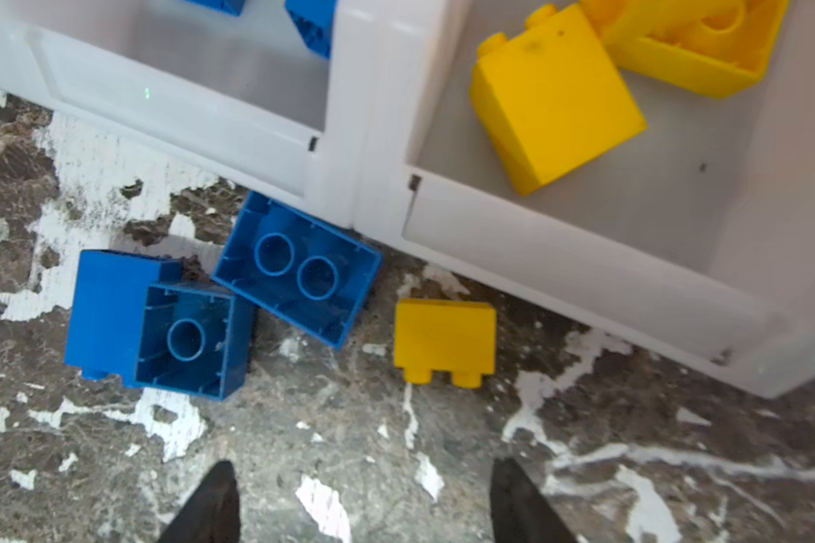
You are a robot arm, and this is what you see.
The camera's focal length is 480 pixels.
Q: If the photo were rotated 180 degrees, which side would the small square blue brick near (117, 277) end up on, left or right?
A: right
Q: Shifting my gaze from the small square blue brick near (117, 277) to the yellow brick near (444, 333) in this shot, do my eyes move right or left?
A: right
